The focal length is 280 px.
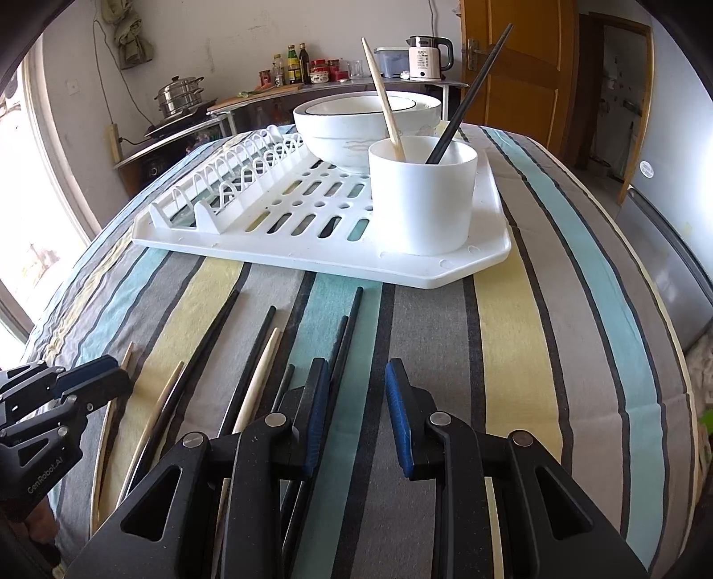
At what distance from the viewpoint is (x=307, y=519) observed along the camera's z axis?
8.8 centimetres

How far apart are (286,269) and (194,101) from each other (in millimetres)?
1487

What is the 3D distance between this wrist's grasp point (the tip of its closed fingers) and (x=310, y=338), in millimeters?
35

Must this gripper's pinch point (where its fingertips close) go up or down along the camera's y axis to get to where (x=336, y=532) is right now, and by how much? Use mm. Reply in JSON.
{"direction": "down", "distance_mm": 61}

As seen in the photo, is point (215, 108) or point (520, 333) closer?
point (520, 333)

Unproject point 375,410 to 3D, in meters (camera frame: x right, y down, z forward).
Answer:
(0.010, 0.052, 0.121)

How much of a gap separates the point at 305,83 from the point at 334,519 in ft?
5.50

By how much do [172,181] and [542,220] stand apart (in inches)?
21.19

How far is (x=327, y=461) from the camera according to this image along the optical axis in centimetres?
10.6

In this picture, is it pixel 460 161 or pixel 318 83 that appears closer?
pixel 460 161

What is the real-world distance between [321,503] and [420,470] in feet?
0.20

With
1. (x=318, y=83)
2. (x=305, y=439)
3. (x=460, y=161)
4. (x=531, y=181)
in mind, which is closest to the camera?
(x=305, y=439)

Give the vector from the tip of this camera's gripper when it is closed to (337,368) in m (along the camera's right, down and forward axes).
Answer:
(-0.010, -0.002, 0.007)

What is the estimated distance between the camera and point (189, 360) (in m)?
0.14

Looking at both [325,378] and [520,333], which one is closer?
[325,378]

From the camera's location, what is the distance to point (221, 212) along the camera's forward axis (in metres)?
0.21

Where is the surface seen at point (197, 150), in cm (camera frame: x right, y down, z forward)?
(-35.8, -34.0, 48.4)

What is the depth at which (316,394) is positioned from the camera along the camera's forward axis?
0.09m

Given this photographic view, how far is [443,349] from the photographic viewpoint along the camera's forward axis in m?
0.14

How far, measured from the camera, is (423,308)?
15.6cm

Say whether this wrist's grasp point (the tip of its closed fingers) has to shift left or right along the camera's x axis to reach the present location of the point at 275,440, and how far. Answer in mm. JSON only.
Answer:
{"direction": "left", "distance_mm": 23}

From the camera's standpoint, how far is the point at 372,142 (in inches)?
8.19

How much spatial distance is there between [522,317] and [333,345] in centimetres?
11.5

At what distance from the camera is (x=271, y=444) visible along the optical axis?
6.6 centimetres

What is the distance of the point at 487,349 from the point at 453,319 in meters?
0.03

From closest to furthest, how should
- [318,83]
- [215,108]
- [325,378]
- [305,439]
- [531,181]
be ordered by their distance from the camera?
[305,439] < [325,378] < [531,181] < [215,108] < [318,83]

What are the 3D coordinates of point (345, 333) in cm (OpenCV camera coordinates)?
(-0.5, 1.9, 14.9)
